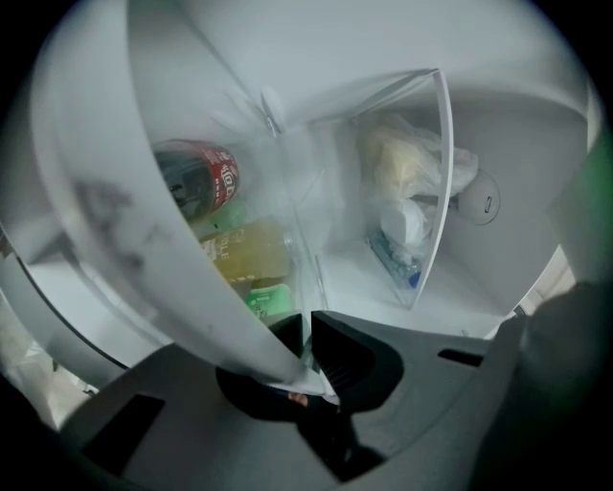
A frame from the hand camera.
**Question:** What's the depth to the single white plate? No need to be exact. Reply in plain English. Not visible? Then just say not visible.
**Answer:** not visible

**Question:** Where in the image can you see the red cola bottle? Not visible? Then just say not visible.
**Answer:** (196, 177)

